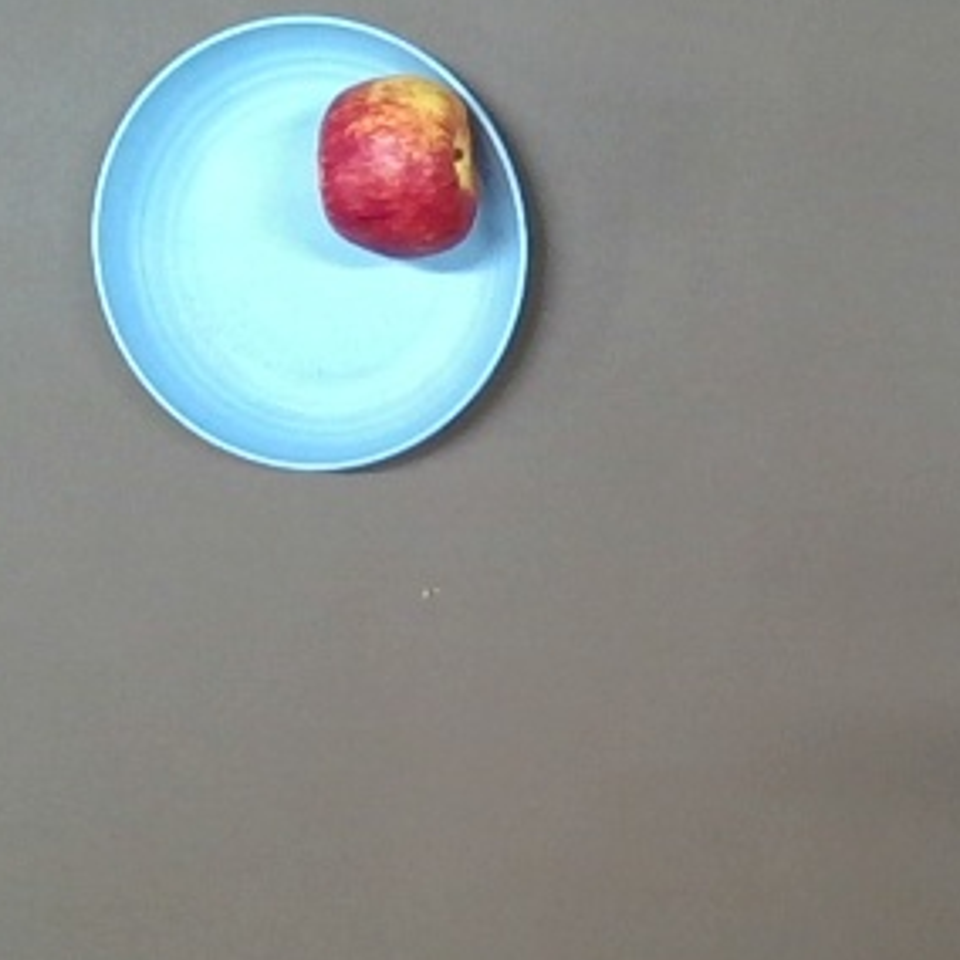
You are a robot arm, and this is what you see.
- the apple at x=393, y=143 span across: 0.064 m
